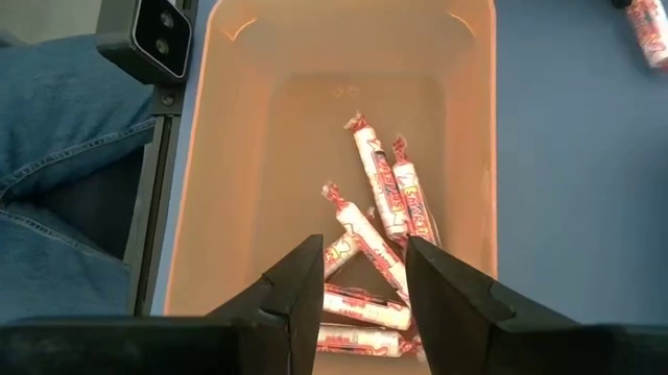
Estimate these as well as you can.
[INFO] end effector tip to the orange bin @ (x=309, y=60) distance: 5 inches.
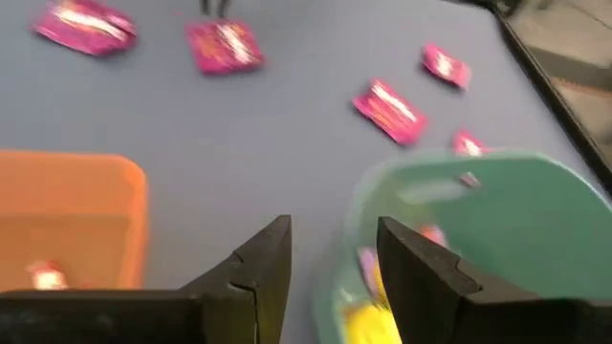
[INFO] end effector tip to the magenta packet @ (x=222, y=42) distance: 12 inches.
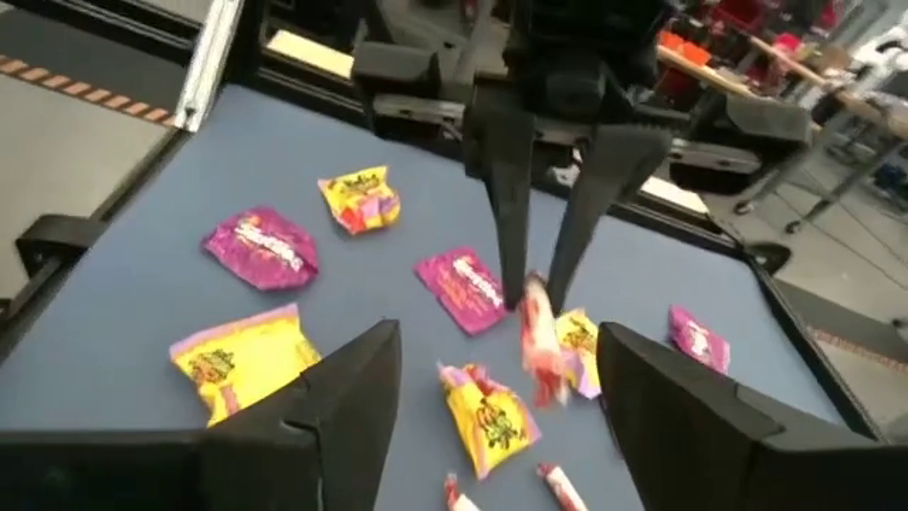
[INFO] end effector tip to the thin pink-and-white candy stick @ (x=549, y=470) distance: 10 inches.
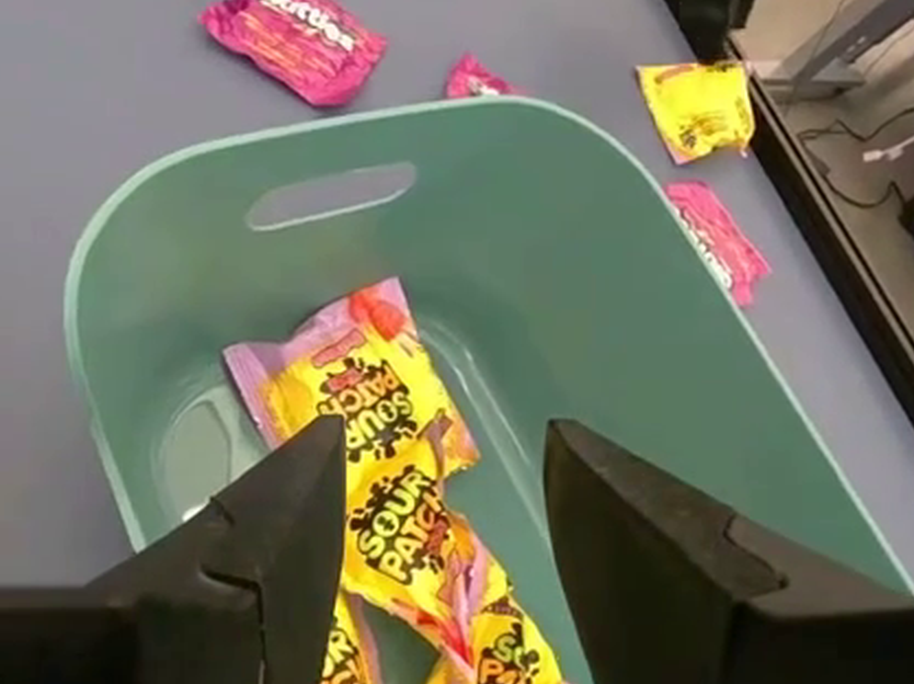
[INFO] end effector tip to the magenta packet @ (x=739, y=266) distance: 14 inches.
